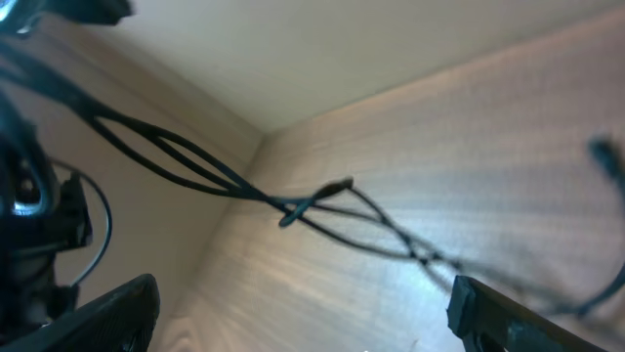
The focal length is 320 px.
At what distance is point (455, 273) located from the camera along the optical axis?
309 mm

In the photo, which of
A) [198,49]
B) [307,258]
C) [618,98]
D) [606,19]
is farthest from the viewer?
[198,49]

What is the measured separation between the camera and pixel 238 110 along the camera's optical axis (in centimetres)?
94.0

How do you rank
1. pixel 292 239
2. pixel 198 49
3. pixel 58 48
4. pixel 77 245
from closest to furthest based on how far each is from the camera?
pixel 77 245 → pixel 292 239 → pixel 198 49 → pixel 58 48

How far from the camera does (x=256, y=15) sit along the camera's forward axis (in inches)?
21.55

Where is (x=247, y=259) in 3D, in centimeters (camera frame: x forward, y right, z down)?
(67.2, -13.1, 17.9)

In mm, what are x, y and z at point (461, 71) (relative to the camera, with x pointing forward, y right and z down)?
(449, 217, -147)

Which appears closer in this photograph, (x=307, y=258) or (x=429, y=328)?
(x=429, y=328)

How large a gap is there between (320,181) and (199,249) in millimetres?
494

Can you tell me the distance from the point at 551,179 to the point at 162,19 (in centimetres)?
74.1

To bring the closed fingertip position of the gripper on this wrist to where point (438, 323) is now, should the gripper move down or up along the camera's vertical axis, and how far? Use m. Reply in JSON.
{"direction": "down", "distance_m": 0.104}

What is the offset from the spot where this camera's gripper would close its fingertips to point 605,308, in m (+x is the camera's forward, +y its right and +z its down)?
(0.121, 0.203, 0.056)

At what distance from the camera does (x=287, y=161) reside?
0.772 metres

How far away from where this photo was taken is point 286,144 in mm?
832

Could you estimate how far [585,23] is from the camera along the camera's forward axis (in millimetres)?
336

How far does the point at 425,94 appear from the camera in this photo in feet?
1.605

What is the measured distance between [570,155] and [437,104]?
0.198 m

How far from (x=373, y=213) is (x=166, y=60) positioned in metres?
0.702

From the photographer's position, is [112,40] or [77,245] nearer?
[77,245]

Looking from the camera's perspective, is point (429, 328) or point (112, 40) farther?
point (112, 40)

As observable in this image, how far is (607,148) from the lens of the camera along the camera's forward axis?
0.859ft

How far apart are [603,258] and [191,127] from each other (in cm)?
89.9

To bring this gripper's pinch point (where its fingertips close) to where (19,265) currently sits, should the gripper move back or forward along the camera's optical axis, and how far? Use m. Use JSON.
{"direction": "forward", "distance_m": 0.108}

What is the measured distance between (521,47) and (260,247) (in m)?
0.546

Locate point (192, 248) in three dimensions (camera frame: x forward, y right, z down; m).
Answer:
(0.893, -0.329, 0.208)

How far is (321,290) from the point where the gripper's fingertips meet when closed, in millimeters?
371

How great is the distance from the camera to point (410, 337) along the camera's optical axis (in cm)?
31.0
